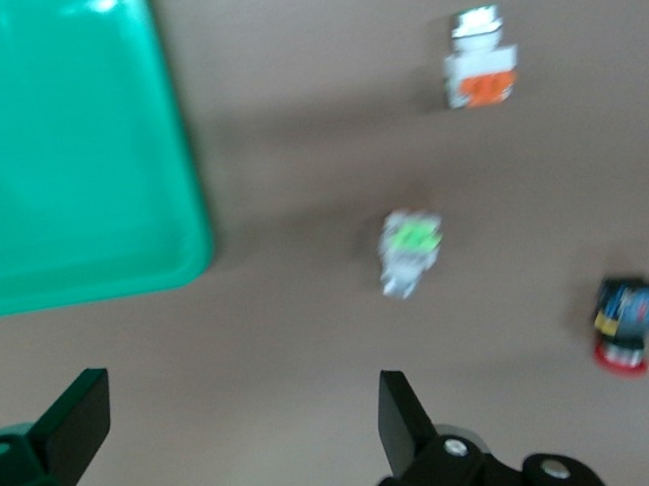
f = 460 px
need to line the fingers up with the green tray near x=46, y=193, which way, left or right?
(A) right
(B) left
B
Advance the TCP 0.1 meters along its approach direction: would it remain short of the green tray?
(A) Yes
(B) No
A
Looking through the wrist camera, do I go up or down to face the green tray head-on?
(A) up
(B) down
A
